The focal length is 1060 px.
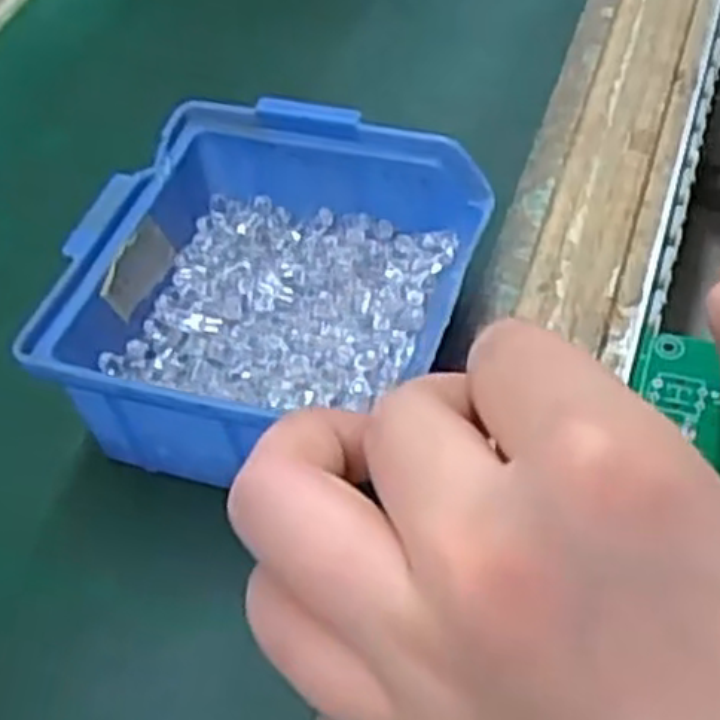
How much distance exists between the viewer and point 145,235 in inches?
11.71

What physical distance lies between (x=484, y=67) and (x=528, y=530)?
0.273m

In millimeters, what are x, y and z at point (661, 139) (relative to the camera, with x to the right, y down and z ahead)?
(103, -75, 358)

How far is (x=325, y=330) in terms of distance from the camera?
29.6 centimetres

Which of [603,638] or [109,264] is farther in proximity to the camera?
[109,264]

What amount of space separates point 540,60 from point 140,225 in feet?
0.575

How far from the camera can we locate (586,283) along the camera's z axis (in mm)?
316

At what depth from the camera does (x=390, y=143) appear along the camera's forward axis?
11.67 inches

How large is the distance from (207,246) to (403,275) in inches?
2.41

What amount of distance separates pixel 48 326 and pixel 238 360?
0.055 metres

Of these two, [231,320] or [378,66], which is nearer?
[231,320]

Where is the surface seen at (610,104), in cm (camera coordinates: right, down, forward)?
(8.7, -8.9, 36.6)

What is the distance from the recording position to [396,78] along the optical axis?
392mm

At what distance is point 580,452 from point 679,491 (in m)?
0.015

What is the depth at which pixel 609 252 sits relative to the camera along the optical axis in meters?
0.324

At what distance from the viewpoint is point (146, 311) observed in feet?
1.003

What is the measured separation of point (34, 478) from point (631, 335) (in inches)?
6.89

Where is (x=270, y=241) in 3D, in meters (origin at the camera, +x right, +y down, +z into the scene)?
(-0.027, -0.036, 0.320)

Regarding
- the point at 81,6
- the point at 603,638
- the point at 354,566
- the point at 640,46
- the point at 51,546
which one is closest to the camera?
the point at 603,638

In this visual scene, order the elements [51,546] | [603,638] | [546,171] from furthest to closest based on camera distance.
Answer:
[546,171] → [51,546] → [603,638]

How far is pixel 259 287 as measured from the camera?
0.310 meters

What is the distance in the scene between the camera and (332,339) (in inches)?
11.58

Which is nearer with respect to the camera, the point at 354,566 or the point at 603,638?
the point at 603,638
